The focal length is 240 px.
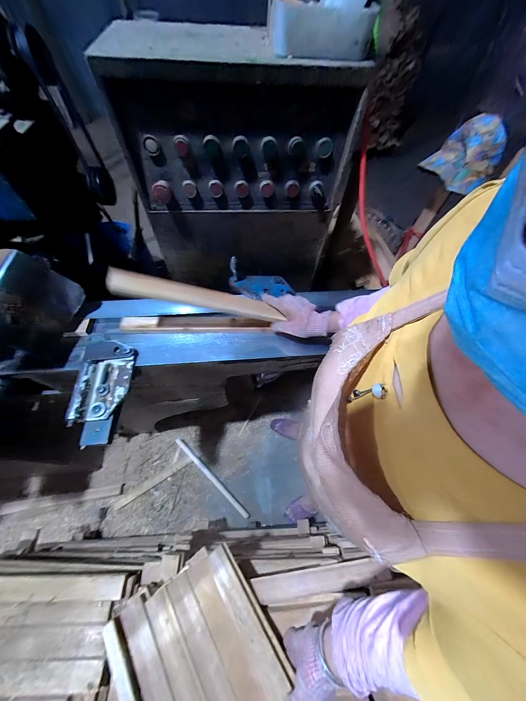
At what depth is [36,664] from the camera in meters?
0.457

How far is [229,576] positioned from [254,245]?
77.4 centimetres

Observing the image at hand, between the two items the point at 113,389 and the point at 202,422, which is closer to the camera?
the point at 113,389

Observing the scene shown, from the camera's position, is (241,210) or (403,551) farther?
(241,210)

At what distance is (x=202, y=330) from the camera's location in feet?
2.099

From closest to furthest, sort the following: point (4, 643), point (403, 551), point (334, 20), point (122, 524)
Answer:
point (403, 551) → point (334, 20) → point (4, 643) → point (122, 524)

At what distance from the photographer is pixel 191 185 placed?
0.505m

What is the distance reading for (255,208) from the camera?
55.2 cm

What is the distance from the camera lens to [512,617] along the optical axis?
0.131 metres

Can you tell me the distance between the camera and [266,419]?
130.8 cm

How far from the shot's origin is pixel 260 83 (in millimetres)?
374

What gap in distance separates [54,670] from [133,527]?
0.666m

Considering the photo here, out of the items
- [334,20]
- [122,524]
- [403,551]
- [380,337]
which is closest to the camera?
[403,551]

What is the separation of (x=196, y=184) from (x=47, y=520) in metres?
1.480

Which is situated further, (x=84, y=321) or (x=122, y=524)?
(x=122, y=524)

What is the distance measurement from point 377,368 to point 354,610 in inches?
15.70

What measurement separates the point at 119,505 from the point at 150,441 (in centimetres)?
28.5

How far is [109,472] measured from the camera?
1.143 meters

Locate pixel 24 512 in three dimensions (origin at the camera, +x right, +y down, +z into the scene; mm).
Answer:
(-1084, 735, 1085)

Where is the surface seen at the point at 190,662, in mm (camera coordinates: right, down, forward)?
(-128, 551, 422)

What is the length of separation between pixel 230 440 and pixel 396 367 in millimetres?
1161

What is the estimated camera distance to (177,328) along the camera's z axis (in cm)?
63.1

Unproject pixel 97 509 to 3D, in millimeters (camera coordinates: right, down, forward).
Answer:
(-742, 712, 1070)
